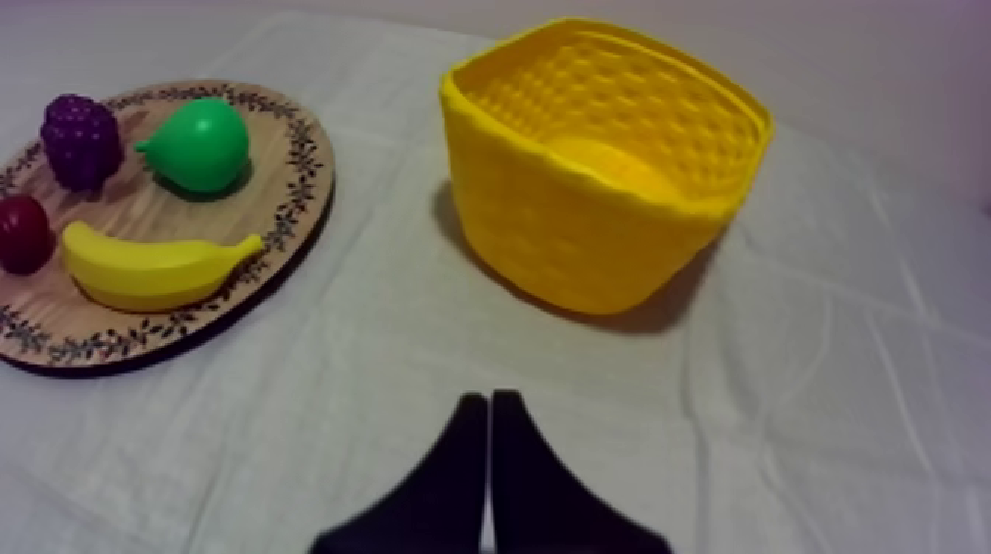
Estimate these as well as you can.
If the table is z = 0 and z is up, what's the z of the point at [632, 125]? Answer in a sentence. It's 3.0 centimetres up.
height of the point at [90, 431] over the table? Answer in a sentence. Its height is 0.0 centimetres.
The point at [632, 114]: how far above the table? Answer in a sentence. It's 3.9 centimetres up.
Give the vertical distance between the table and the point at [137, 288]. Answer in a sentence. It's 3.0 centimetres up.
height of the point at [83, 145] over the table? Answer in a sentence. Its height is 3.6 centimetres.
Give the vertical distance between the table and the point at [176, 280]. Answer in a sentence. Its height is 3.2 centimetres.
